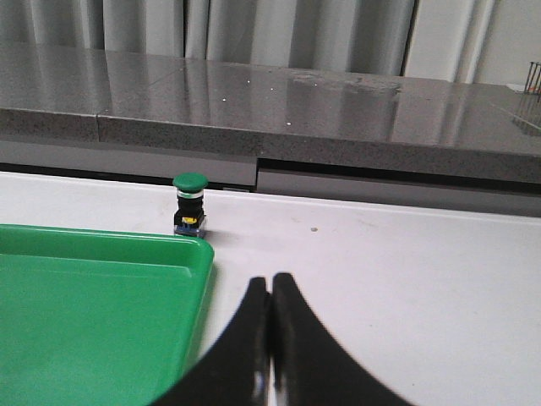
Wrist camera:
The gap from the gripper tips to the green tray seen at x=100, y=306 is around three hundred twenty millimetres.
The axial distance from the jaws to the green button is three hundred forty-three millimetres.
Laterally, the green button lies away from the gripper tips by eighty-seven millimetres to the left.
